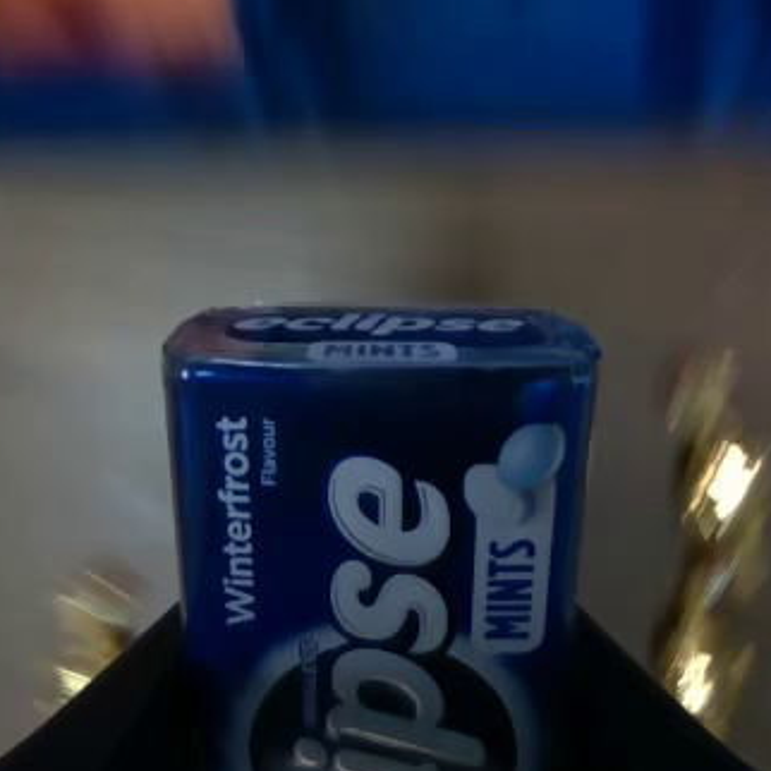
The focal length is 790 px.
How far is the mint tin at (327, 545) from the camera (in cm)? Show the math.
Real size ≈ 3.5 cm
Edge pixels: (180, 545), (578, 545)
Size in the image = 578 − 180 = 398 px
Distance = focal length × real size ÷ size in the image = 790 × 3.5 ÷ 398 = 6.9 cm
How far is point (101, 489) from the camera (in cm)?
20.6
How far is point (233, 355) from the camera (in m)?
0.07
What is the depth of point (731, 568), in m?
0.20
